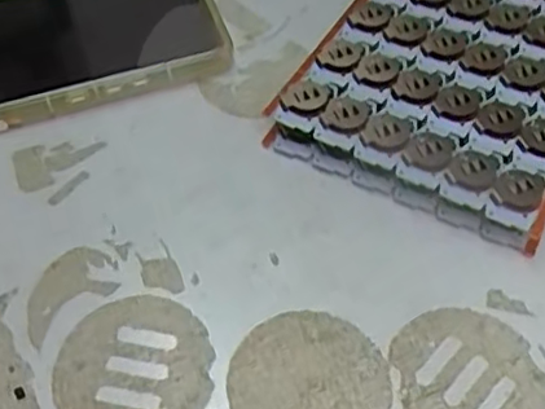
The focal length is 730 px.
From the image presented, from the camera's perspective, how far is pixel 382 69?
31.5 centimetres

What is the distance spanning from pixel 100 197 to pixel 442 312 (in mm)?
140

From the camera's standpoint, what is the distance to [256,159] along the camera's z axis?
31.1 cm

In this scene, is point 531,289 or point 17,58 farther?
point 17,58

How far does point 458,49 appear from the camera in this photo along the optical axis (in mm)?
322

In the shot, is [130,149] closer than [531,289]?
No

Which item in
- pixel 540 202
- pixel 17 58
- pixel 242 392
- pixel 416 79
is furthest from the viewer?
pixel 17 58

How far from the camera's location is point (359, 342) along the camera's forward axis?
10.27 inches

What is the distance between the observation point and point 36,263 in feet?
0.911

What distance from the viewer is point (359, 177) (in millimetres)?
301

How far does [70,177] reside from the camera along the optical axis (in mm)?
301

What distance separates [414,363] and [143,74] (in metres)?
0.168

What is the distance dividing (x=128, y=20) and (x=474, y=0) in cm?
19.0

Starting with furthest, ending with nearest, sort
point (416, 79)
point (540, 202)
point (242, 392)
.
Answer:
point (416, 79) → point (540, 202) → point (242, 392)

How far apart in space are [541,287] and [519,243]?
0.018m

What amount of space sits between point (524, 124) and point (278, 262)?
0.377ft

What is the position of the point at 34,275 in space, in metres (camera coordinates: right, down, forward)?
(-0.090, 0.026, 0.276)

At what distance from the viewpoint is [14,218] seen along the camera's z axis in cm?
29.0

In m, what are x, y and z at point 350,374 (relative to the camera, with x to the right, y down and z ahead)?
(0.027, 0.058, 0.254)

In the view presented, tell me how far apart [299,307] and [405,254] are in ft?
0.152

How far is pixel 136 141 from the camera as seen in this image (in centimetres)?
31.6

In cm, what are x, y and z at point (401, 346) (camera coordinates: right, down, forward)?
(4.5, 4.9, 26.0)

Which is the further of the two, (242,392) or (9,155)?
(9,155)
